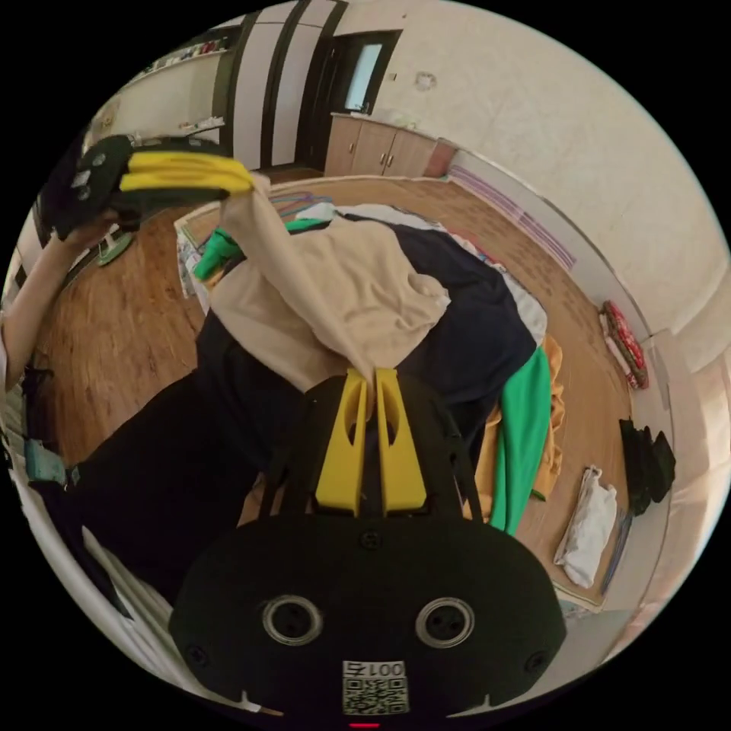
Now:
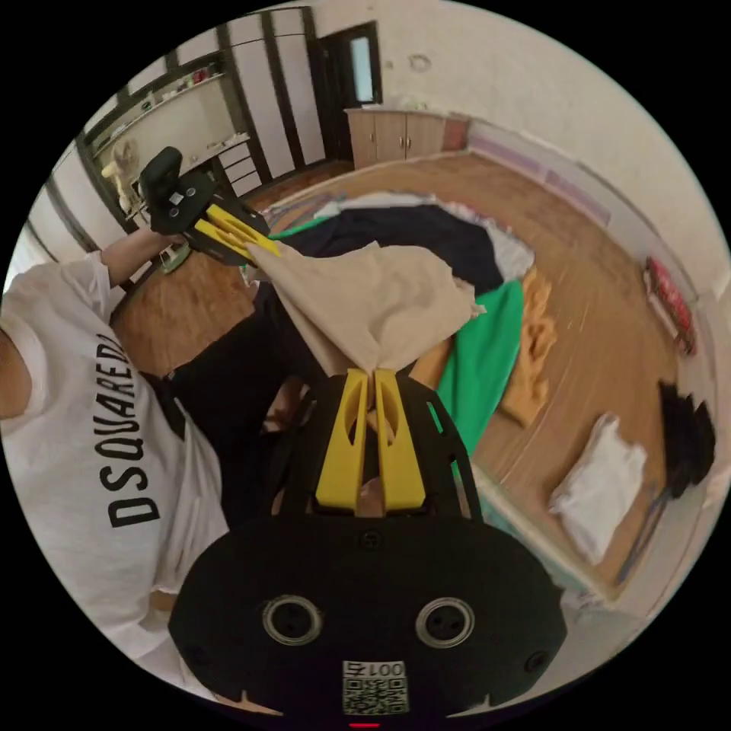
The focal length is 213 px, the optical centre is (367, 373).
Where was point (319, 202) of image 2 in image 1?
[298, 201]
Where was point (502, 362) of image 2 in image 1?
[539, 445]
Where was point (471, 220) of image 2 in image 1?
[482, 259]
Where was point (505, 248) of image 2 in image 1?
[524, 303]
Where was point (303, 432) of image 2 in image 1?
on the gripper
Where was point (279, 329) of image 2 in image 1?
[254, 416]
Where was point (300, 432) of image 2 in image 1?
on the gripper
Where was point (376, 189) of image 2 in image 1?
[365, 201]
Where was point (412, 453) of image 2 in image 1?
on the gripper
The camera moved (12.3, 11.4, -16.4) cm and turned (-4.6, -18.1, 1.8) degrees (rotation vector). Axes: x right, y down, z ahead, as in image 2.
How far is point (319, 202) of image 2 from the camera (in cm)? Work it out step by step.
In image 1: (298, 201)
Lens distortion: too large to triangulate
Estimated depth ≈ 69.2 cm
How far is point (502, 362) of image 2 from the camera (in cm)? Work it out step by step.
In image 1: (539, 445)
Lens distortion: too large to triangulate
Estimated depth ≈ 34.7 cm
